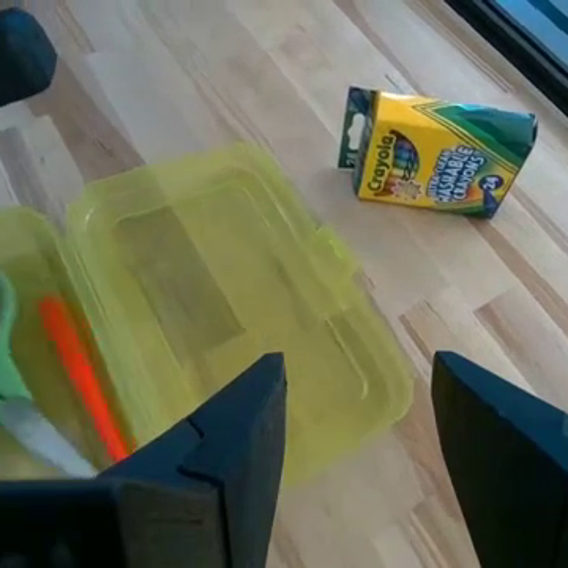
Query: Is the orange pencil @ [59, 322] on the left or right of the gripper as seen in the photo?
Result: left
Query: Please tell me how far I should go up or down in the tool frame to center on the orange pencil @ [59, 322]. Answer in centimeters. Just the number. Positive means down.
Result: 7.4
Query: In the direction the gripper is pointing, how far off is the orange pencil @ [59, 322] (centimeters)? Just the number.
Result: 18.4
